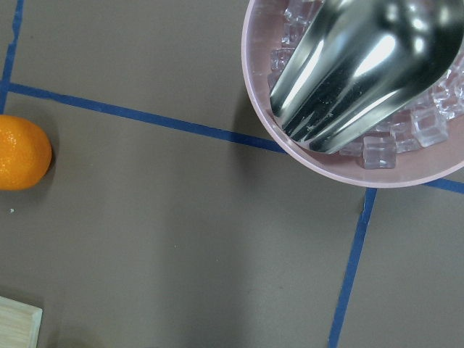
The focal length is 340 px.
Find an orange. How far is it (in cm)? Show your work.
Position in the image: (25, 144)
Opposite edges: (26, 119), (26, 188)
Apparent size = 188 − 119 = 69 px
Real size ≈ 6.8 cm
Distance = focal length × real size ÷ apparent size = 340 × 6.8 ÷ 69 = 33.5 cm
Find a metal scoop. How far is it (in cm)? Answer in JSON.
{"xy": [367, 54], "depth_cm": 25.1}
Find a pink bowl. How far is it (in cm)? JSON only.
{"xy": [423, 166], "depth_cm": 25.8}
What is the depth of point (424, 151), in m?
0.278
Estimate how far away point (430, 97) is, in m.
0.278
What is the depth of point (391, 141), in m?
0.283
